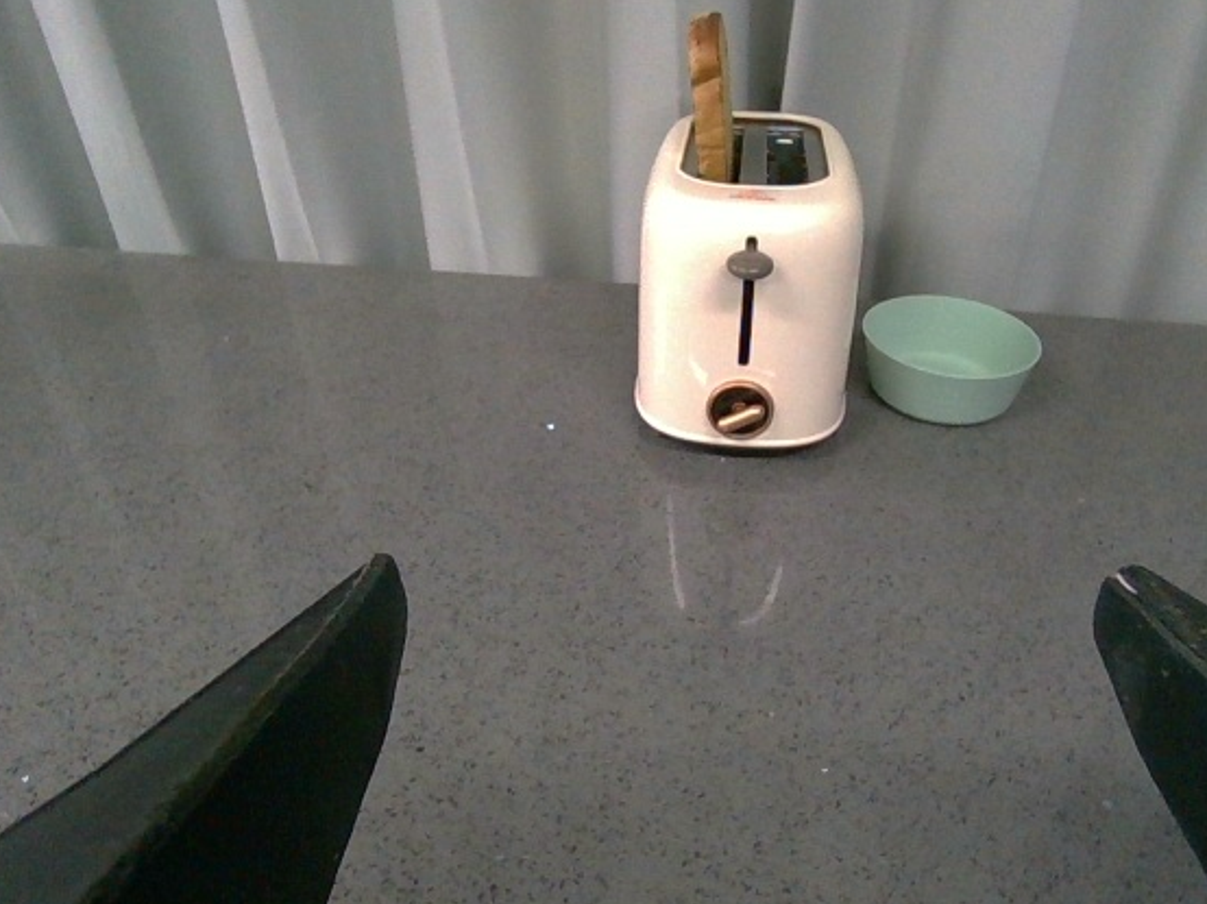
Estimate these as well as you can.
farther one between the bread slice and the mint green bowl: mint green bowl
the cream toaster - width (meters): 0.12
